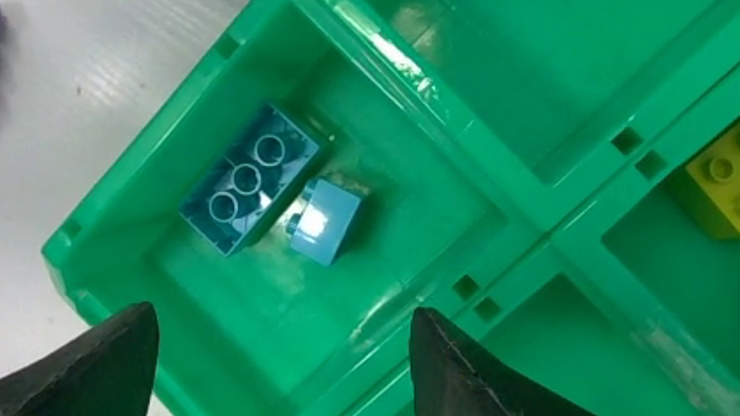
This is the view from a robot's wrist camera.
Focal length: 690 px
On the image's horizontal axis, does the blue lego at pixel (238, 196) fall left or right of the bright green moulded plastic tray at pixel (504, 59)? left
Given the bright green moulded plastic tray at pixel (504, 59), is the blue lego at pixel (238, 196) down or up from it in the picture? down
